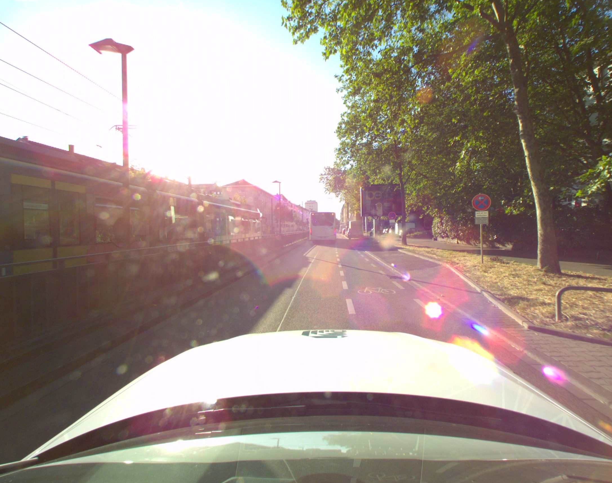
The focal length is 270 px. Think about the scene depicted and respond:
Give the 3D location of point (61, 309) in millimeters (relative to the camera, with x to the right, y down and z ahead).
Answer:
(-3037, 833, 3637)

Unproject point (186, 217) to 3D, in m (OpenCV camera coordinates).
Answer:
(-4.93, -1.00, 11.60)

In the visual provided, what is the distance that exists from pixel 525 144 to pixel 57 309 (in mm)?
10746

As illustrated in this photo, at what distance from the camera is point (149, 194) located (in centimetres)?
939

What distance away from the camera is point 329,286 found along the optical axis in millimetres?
7291

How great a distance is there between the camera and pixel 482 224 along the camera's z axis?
17897 mm

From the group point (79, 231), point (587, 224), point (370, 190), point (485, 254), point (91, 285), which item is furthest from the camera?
point (370, 190)

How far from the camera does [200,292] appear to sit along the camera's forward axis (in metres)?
6.31

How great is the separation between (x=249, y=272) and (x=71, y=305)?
5758 mm

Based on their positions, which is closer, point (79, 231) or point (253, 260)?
point (79, 231)

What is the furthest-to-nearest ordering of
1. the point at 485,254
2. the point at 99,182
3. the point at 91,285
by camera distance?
1. the point at 485,254
2. the point at 99,182
3. the point at 91,285

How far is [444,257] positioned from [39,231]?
1304cm

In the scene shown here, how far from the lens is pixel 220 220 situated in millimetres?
15448

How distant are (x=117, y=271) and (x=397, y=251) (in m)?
14.7

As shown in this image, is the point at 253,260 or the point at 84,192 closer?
the point at 84,192

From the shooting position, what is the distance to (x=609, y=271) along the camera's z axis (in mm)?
8390

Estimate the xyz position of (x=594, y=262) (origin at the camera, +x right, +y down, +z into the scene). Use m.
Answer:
(11.53, 0.83, 10.34)

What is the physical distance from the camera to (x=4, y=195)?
5297mm

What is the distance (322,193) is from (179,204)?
152 ft

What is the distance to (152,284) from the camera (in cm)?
541

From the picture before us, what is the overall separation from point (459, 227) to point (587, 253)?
10.0 metres

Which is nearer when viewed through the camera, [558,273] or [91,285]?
[91,285]

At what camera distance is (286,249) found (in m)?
18.3
